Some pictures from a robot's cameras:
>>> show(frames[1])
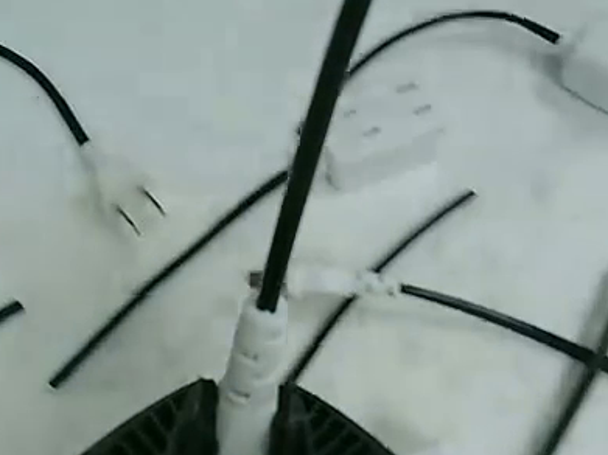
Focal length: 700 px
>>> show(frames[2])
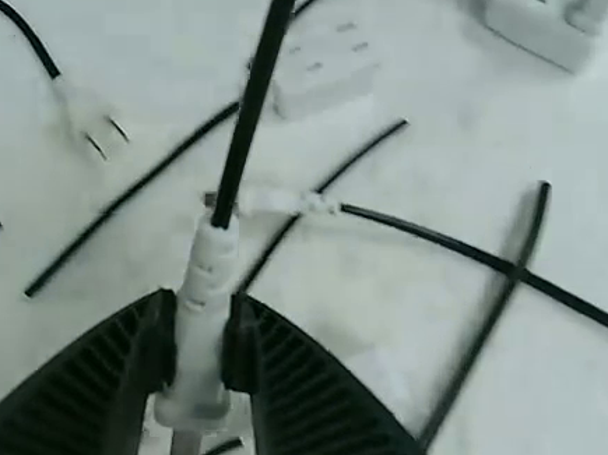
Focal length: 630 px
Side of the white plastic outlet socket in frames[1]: right.
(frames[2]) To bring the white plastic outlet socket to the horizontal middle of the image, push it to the left.
